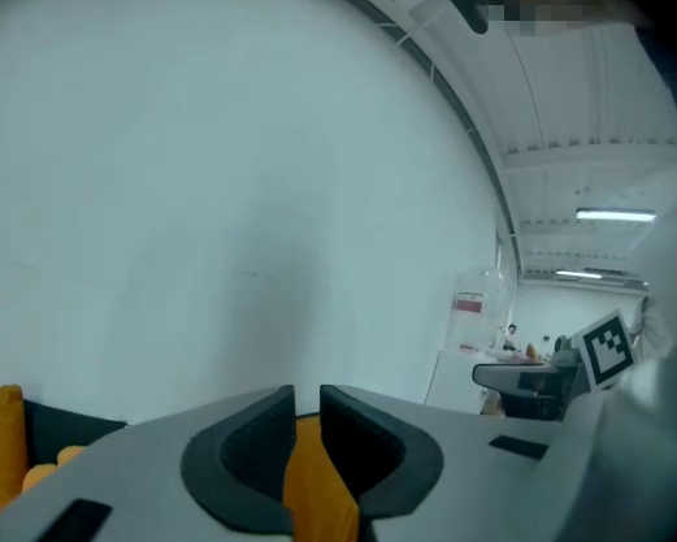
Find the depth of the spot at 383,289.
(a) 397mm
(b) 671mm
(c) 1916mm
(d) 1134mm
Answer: (b) 671mm
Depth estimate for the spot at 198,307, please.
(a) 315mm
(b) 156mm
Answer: (a) 315mm
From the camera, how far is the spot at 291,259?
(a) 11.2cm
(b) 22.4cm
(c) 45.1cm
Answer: (c) 45.1cm
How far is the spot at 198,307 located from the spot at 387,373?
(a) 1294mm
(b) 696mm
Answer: (b) 696mm
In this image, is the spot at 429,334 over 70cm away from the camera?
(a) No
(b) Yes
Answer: (b) Yes
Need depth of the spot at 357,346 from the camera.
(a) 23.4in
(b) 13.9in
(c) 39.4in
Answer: (a) 23.4in
